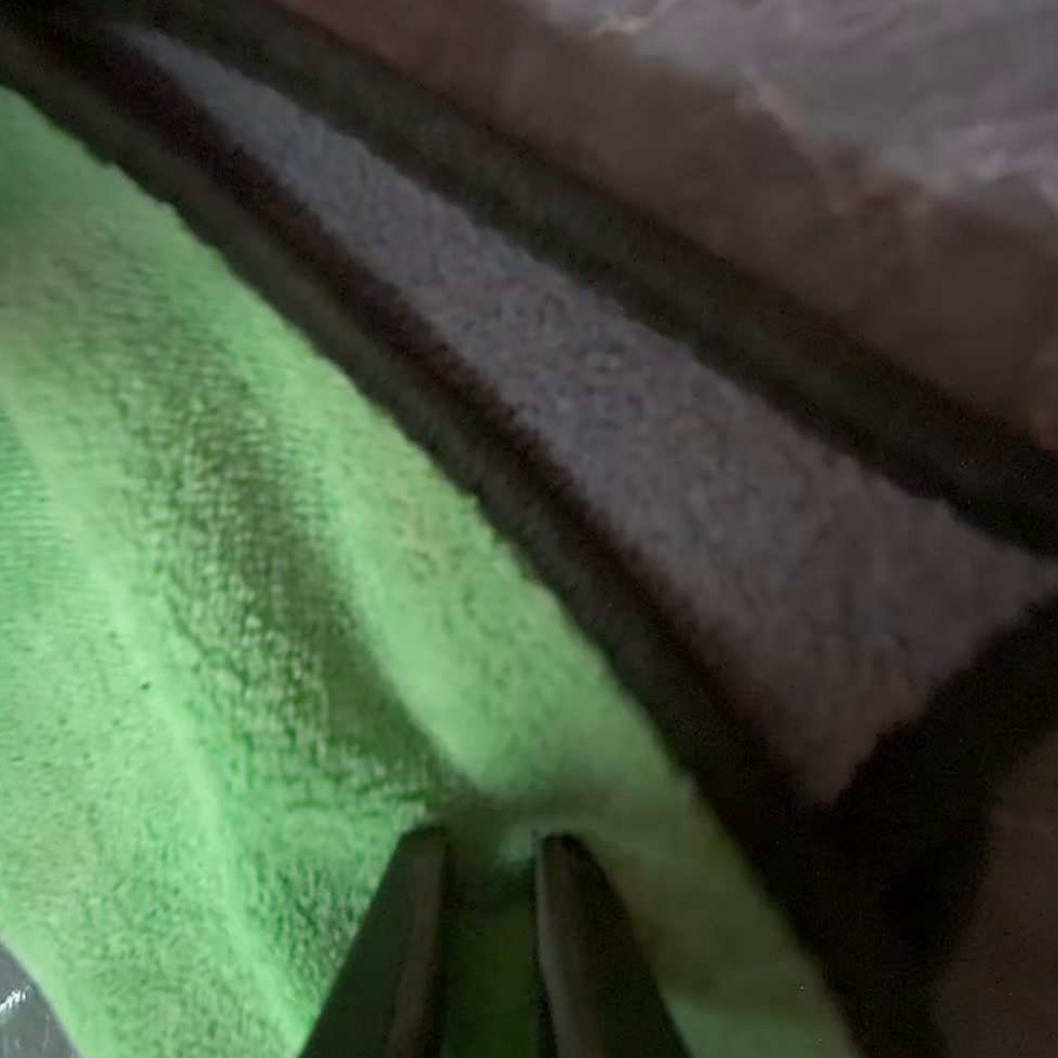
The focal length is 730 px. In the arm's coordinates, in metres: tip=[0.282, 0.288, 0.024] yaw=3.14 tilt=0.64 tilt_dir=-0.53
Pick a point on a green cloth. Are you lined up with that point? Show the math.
Green cloth: at (216, 651)
Going straight down, the gripper lands at: (485, 875)
Offset right in the image ≈ -0.034 m
Offset up in the image ≈ 0.026 m
Image right, in the arm's axes = (cos(yaw), sin(yaw)) = (cos(3.14), sin(3.14)) = (-1.000, 0.002)
Image up, in the arm's axes = (-sin(yaw), cos(yaw)) = (-0.002, -1.000)
Move = offset right * image right + offset up * image up = -0.034 * (-1.000, 0.002) + 0.026 * (-0.002, -1.000) = (0.034, -0.026) m
New position = tip + move = (0.282, 0.288) + (0.034, -0.026) = (0.316, 0.262) m
Length of the move = sqrt(0.034^2 + (-0.026)^2) = 0.043 m
Lined up (within 0.02 m)? 0.043 >= 0.02, so no
